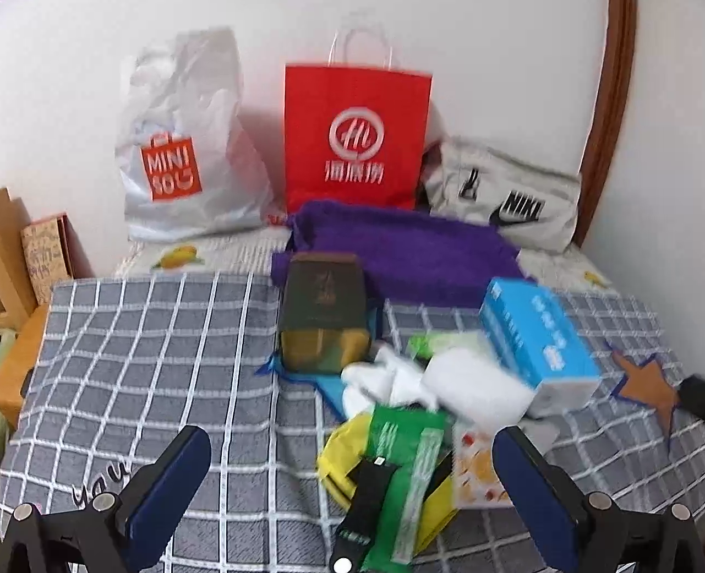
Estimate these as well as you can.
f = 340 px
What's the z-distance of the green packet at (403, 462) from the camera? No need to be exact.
0.21 m
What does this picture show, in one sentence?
Two gripper arms reach toward a pile of assorted items on a grey checked cloth, with shopping bags standing against the wall behind.
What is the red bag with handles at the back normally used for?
Carrying purchases or takeaway food
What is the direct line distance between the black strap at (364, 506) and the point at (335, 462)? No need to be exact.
0.04 m
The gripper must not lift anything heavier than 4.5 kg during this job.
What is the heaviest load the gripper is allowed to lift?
The gripper may lift at most 4.5 kg.
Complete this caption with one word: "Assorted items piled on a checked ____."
Cloth
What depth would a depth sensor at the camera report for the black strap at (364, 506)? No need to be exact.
0.20 m
